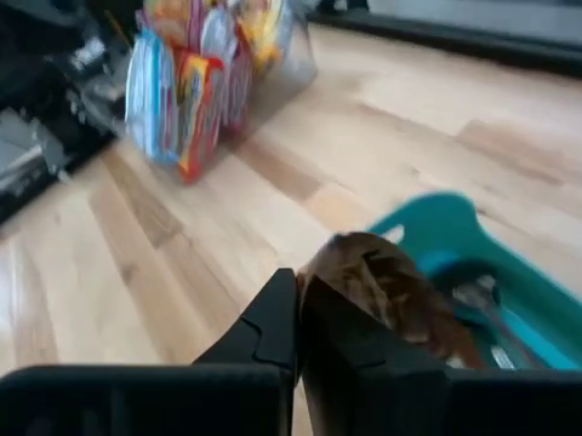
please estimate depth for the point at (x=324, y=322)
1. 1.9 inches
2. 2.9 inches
2
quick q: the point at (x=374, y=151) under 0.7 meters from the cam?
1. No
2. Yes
2
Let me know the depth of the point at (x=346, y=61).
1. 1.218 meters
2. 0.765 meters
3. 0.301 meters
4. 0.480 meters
4
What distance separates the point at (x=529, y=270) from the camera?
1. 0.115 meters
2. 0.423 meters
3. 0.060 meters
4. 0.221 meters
4
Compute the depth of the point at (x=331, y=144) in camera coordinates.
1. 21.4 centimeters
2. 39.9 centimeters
2
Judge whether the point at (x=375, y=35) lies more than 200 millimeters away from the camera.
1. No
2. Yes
2
